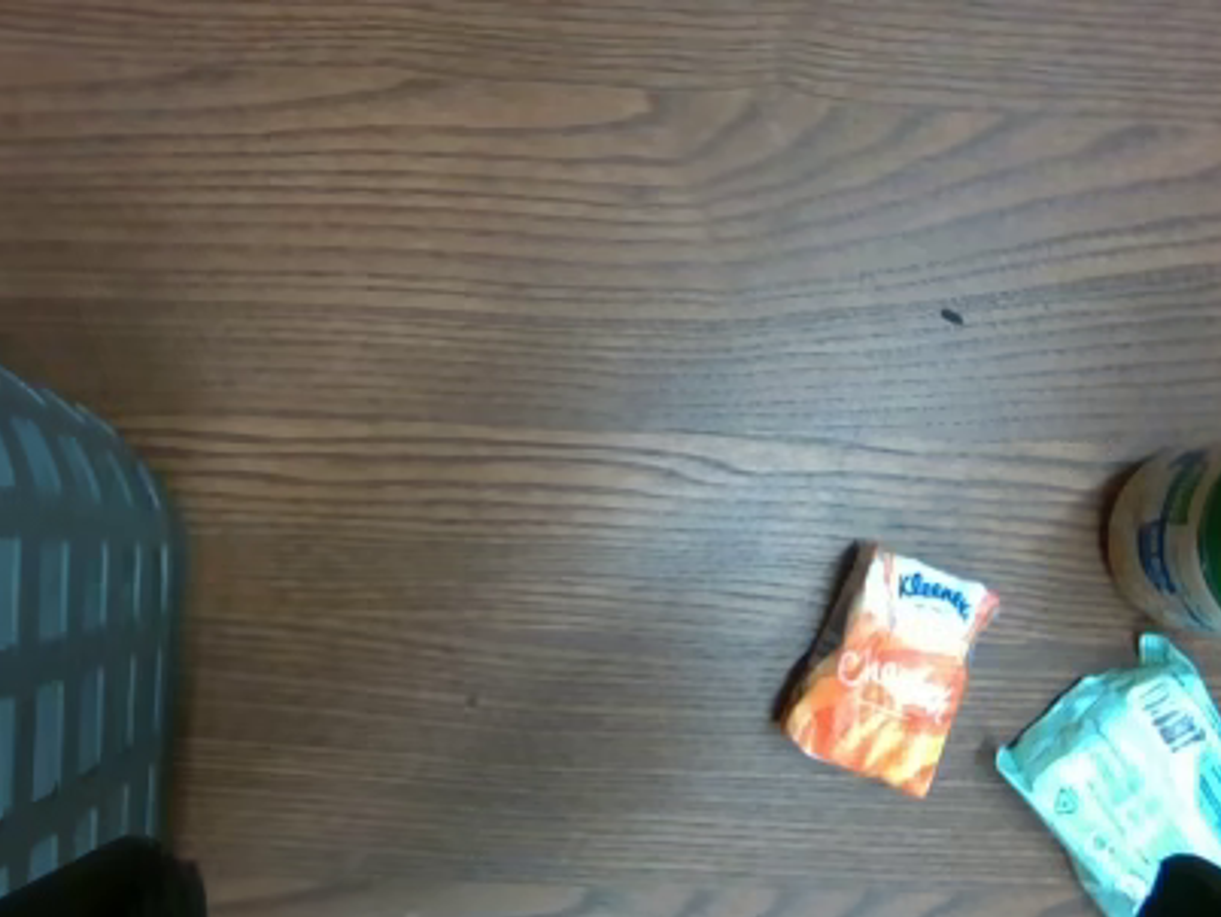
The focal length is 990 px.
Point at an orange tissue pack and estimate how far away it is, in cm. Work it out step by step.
Location: (885, 669)
Endpoints: (848, 771), (924, 566)
Apparent size = √((924 − 848)² + (771 − 566)²) = 219 px
True size ≈ 7.3 cm
Distance from the camera = focal length × true size ÷ apparent size = 990 × 7.3 ÷ 219 = 33.0 cm
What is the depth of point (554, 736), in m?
0.353
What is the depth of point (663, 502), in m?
0.353
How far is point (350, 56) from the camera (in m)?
0.347
